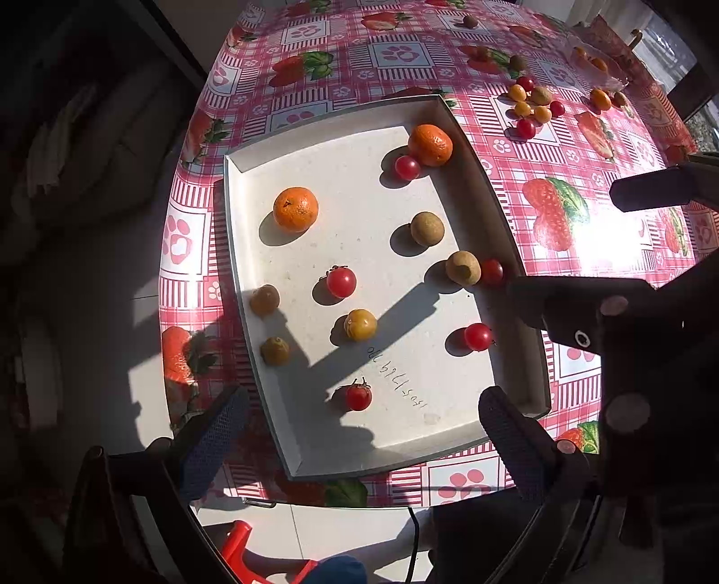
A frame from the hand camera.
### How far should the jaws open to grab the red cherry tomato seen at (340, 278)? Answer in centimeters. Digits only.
2.2

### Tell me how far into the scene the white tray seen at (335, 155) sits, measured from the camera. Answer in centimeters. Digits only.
23.3

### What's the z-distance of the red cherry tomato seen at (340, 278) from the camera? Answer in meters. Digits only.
0.201

